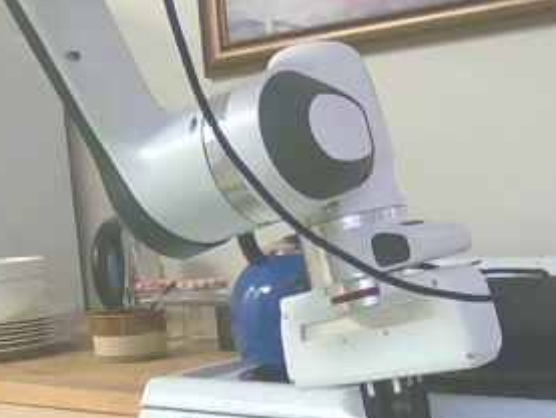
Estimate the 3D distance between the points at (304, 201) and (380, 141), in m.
0.107
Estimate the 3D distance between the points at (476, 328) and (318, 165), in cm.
15.4
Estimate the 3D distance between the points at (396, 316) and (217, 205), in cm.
15.3
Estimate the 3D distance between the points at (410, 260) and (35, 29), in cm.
27.4
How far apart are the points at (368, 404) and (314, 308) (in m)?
0.088
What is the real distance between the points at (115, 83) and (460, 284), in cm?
26.4
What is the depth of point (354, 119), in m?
0.528
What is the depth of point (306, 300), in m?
0.640
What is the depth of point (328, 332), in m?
0.633
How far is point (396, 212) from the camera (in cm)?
58.7
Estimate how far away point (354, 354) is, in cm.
61.5
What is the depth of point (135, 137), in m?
0.530
